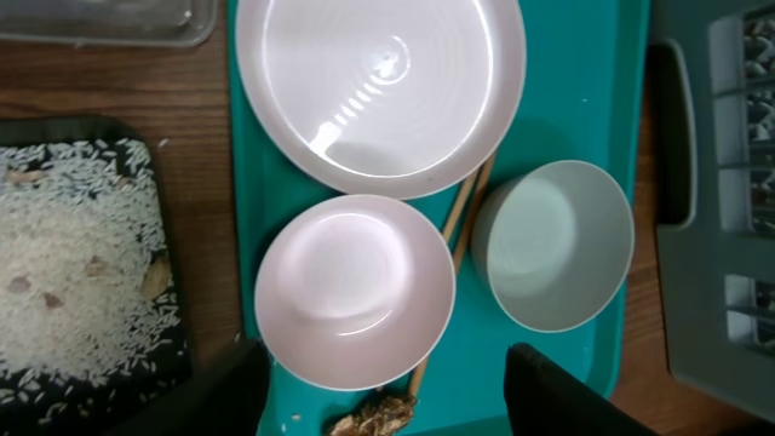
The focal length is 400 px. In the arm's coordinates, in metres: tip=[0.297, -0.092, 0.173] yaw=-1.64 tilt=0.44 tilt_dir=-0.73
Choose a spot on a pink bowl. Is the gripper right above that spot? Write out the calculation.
Pink bowl: at (352, 291)
Where the gripper would land: (314, 241)
Gap right in the picture ≈ 0.026 m
Gap up in the picture ≈ -0.036 m
Picture right, in the arm's axes = (cos(yaw), sin(yaw)) = (cos(-1.64), sin(-1.64)) = (-0.069, -0.998)
Picture up, in the arm's axes = (-sin(yaw), cos(yaw)) = (0.998, -0.069)
Move = gap right · picture right + gap up · picture up = 0.026 · (-0.069, -0.998) + (-0.036) · (0.998, -0.069) = (-0.038, -0.023) m
Goal = tip + move = (0.297, -0.092) + (-0.038, -0.023) = (0.259, -0.115) m
Distance to move = √((-0.038)² + (-0.023)²) = 0.044 m
Lined up (within 0.02 m)? 0.044 ≥ 0.02, so no
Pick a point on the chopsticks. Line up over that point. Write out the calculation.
Chopsticks: at (459, 211)
Where the gripper would land: (314, 241)
Gap right in the picture ≈ 0.103 m
Gap up in the picture ≈ 0.018 m
Picture right, in the arm's axes = (cos(yaw), sin(yaw)) = (cos(-1.64), sin(-1.64)) = (-0.069, -0.998)
Picture up, in the arm's axes = (-sin(yaw), cos(yaw)) = (0.998, -0.069)
Move = gap right · picture right + gap up · picture up = 0.103 · (-0.069, -0.998) + 0.018 · (0.998, -0.069) = (0.011, -0.104) m
Goal = tip + move = (0.297, -0.092) + (0.011, -0.104) = (0.308, -0.196) m
Distance to move = √(0.011² + (-0.104)²) = 0.105 m
Lined up before the move (within 0.02 m)? 0.105 ≥ 0.02, so no
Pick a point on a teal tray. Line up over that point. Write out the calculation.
Teal tray: at (575, 84)
Where the gripper would land: (314, 241)
Gap right in the picture ≈ 0.201 m
Gap up in the picture ≈ 0.117 m
Picture right, in the arm's axes = (cos(yaw), sin(yaw)) = (cos(-1.64), sin(-1.64)) = (-0.069, -0.998)
Picture up, in the arm's axes = (-sin(yaw), cos(yaw)) = (0.998, -0.069)
Move = gap right · picture right + gap up · picture up = 0.201 · (-0.069, -0.998) + 0.117 · (0.998, -0.069) = (0.103, -0.209) m
Goal = tip + move = (0.297, -0.092) + (0.103, -0.209) = (0.400, -0.301) m
Distance to move = √(0.103² + (-0.209)²) = 0.233 m
Lined up before the move (within 0.02 m)? 0.233 ≥ 0.02, so no
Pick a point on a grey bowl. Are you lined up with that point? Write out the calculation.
Grey bowl: at (560, 242)
Where the gripper would land: (314, 241)
Gap right in the picture ≈ 0.196 m
Gap up in the picture ≈ -0.008 m
Picture right, in the arm's axes = (cos(yaw), sin(yaw)) = (cos(-1.64), sin(-1.64)) = (-0.069, -0.998)
Picture up, in the arm's axes = (-sin(yaw), cos(yaw)) = (0.998, -0.069)
Move = gap right · picture right + gap up · picture up = 0.196 · (-0.069, -0.998) + (-0.008) · (0.998, -0.069) = (-0.022, -0.195) m
Goal = tip + move = (0.297, -0.092) + (-0.022, -0.195) = (0.275, -0.287) m
Distance to move = √((-0.022)² + (-0.195)²) = 0.196 m
Lined up (within 0.02 m)? 0.196 ≥ 0.02, so no
